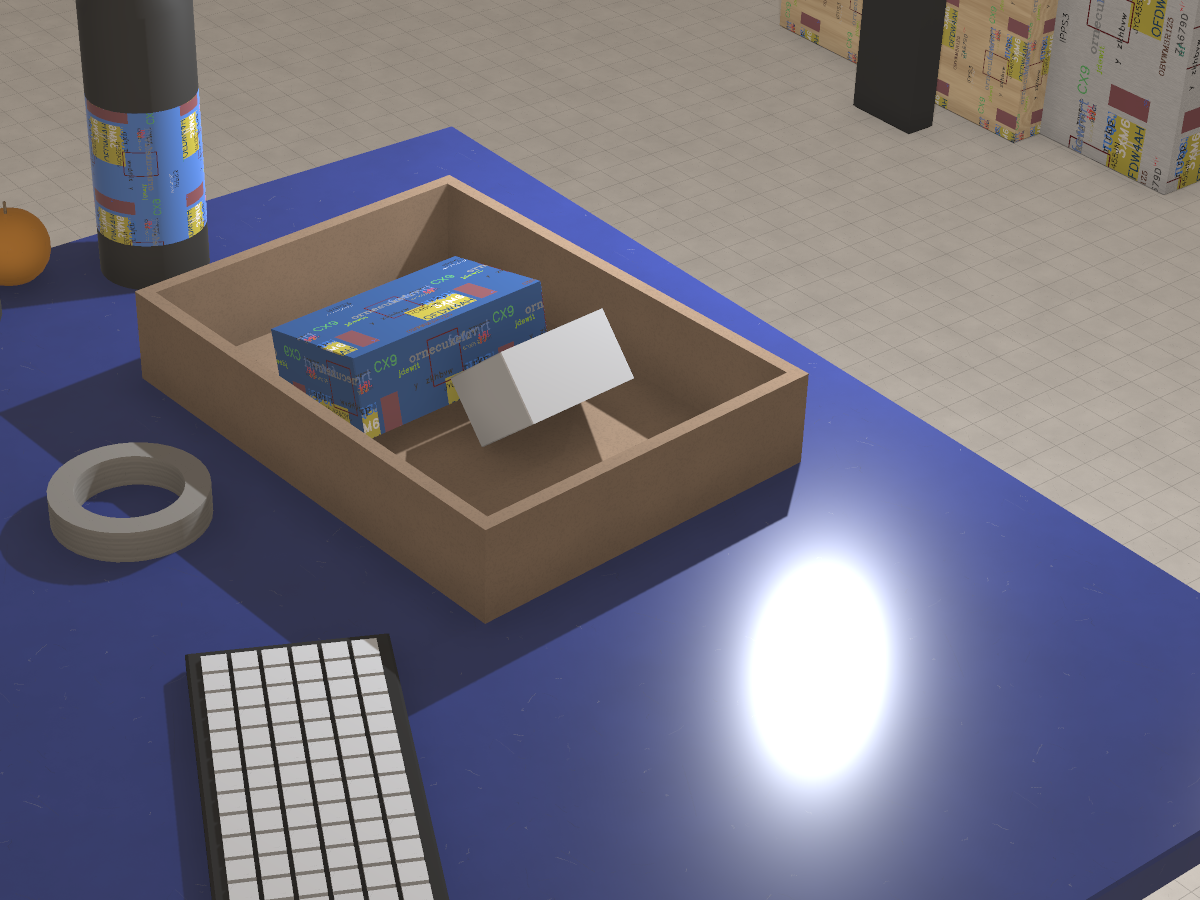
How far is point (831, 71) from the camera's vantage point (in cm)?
420.2

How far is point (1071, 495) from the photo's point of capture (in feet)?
10.26

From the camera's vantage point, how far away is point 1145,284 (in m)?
3.60

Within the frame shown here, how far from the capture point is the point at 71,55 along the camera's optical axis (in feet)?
13.66

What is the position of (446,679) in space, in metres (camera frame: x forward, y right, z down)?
(1.550, -0.097, 0.146)

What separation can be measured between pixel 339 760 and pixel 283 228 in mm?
704

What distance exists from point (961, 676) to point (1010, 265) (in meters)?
2.15

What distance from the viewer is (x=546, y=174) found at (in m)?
3.84

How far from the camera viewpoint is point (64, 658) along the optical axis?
1.56 meters

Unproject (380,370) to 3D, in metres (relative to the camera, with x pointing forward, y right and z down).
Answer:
(1.729, -0.155, -0.056)

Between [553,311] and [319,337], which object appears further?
[553,311]

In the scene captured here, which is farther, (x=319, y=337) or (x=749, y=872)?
(x=319, y=337)

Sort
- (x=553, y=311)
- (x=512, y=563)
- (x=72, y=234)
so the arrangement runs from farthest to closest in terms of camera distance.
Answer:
(x=72, y=234)
(x=553, y=311)
(x=512, y=563)

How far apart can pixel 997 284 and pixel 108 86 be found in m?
1.98

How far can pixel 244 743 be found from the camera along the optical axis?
1.47 meters

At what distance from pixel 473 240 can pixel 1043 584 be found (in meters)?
0.57

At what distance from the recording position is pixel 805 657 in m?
1.58
